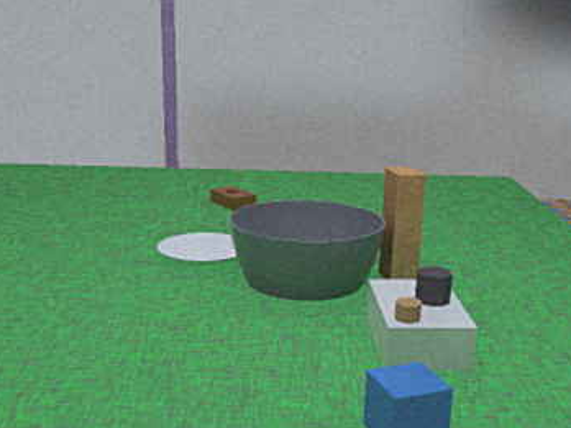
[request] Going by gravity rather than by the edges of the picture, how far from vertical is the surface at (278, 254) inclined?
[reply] Around 11 degrees
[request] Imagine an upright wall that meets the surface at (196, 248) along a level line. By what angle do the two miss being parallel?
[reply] Around 89 degrees
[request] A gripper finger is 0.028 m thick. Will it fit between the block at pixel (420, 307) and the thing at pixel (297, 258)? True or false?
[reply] True
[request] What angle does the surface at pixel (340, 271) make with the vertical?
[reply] Around 17 degrees
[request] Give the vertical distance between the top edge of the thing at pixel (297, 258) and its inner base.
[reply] Around 0.074 m
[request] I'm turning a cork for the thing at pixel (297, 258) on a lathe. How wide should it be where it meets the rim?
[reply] Around 0.191 m
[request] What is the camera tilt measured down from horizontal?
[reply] Around 15 degrees
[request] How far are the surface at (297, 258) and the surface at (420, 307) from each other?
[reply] Around 0.188 m
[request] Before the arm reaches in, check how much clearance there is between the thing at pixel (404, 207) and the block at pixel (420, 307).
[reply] Around 0.103 m
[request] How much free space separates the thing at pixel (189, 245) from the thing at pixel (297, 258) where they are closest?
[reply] Around 0.029 m
